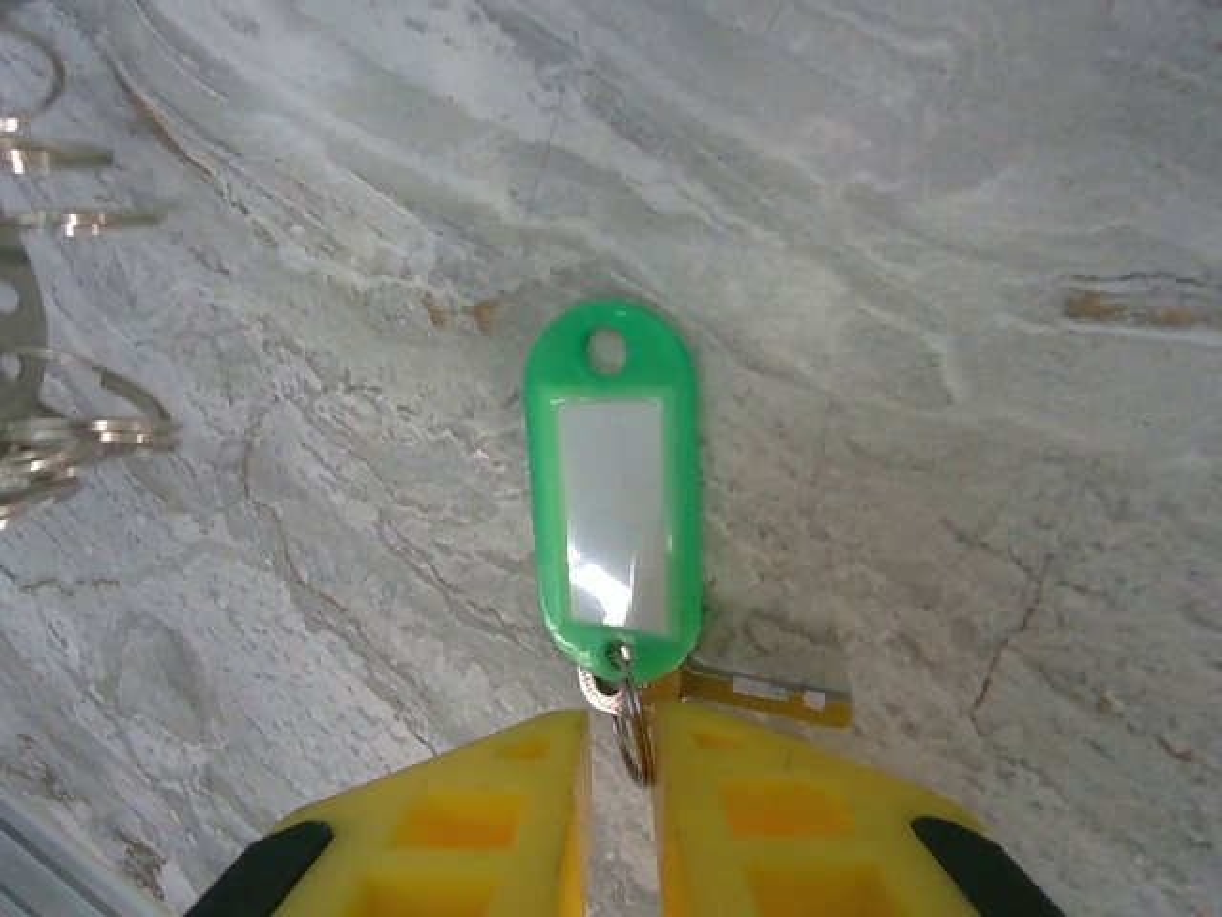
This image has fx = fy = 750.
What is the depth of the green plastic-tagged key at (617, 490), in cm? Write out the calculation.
Actual size ≈ 2.1 cm
Edges: (534, 494), (698, 488)
Apparent size = √((698 - 534)² + (494 - 488)²) = 164 px
Depth = focal length × actual size / apparent size = 750 × 2.1 / 164 = 9.6 cm
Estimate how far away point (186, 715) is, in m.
0.152
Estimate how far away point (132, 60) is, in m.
0.110
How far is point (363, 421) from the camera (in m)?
0.110
